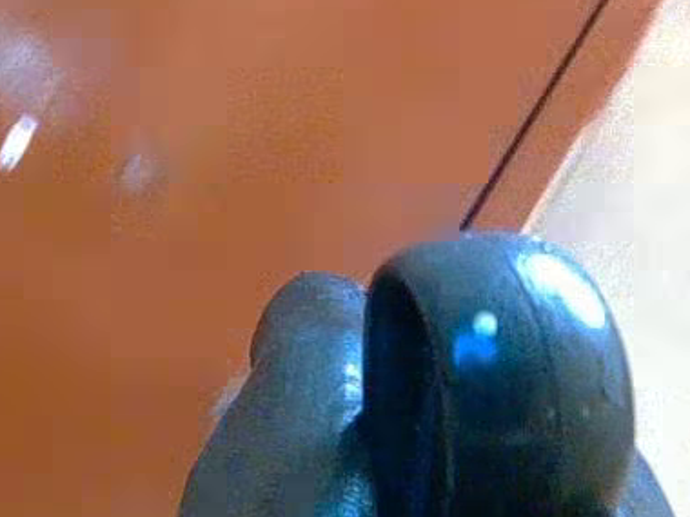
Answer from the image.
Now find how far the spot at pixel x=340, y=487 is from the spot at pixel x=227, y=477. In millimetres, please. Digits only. 10
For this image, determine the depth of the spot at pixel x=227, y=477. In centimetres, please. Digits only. 6.0
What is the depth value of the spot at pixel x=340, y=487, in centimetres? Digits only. 5.7
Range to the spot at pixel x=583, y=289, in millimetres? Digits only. 61
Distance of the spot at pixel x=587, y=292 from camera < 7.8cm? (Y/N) Y
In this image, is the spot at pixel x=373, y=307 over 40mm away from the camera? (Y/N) Y
